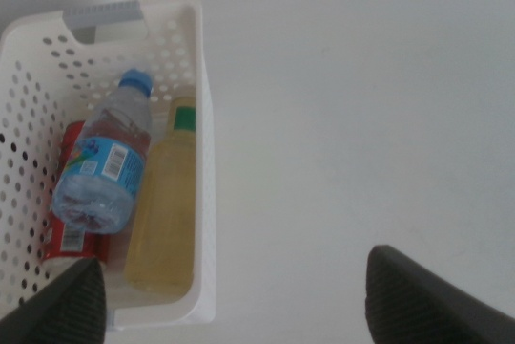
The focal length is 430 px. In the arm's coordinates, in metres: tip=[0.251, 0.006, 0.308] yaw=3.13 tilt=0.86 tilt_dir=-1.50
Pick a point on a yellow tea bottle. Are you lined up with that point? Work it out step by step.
Yellow tea bottle: pixel (162, 225)
Spot straight below the gripper: below the picture
Error right in the picture ≈ -0.085 m
Error up in the picture ≈ 0.112 m
Picture right, in the arm's axes = (cos(yaw), sin(yaw)) = (cos(3.13), sin(3.13)) = (-1.000, 0.012)
Picture up, in the arm's axes = (-sin(yaw), cos(yaw)) = (-0.012, -1.000)
Move = error right * picture right + error up * picture up = -0.085 * (-1.000, 0.012) + 0.112 * (-0.012, -1.000) = (0.084, -0.113) m
Goal = tip + move = (0.251, 0.006) + (0.084, -0.113) = (0.335, -0.107) m
Distance to move = sqrt(0.084^2 + (-0.113)^2) = 0.141 m
Lined up (within 0.02 m)? 0.141 >= 0.02, so no
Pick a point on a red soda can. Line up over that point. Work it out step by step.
Red soda can: pixel (67, 247)
Spot straight below the gripper: below the picture
Error right in the picture ≈ -0.172 m
Error up in the picture ≈ 0.098 m
Picture right, in the arm's axes = (cos(yaw), sin(yaw)) = (cos(3.13), sin(3.13)) = (-1.000, 0.012)
Picture up, in the arm's axes = (-sin(yaw), cos(yaw)) = (-0.012, -1.000)
Move = error right * picture right + error up * picture up = -0.172 * (-1.000, 0.012) + 0.098 * (-0.012, -1.000) = (0.171, -0.100) m
Goal = tip + move = (0.251, 0.006) + (0.171, -0.100) = (0.422, -0.094) m
Distance to move = sqrt(0.171^2 + (-0.100)^2) = 0.198 m
Already lined up (within 0.02 m)? 0.198 >= 0.02, so no
